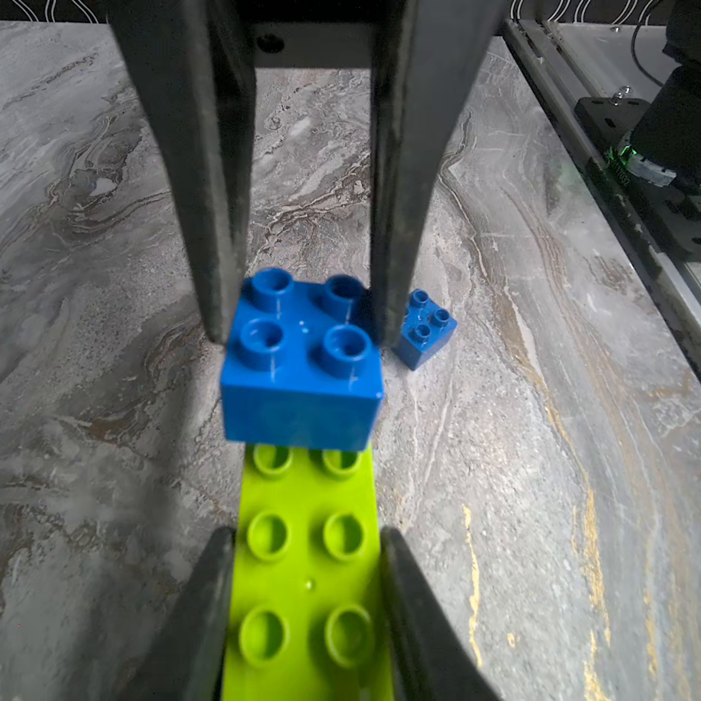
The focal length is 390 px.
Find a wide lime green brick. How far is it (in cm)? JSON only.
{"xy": [306, 638], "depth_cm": 7.4}
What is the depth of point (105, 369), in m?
0.227
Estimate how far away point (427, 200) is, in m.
0.073
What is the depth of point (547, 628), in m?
0.166
